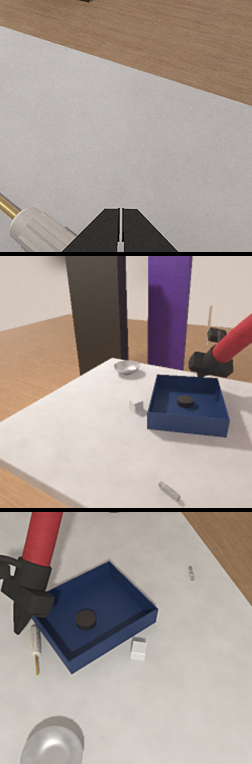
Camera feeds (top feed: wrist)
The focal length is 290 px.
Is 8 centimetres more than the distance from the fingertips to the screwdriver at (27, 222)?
Yep
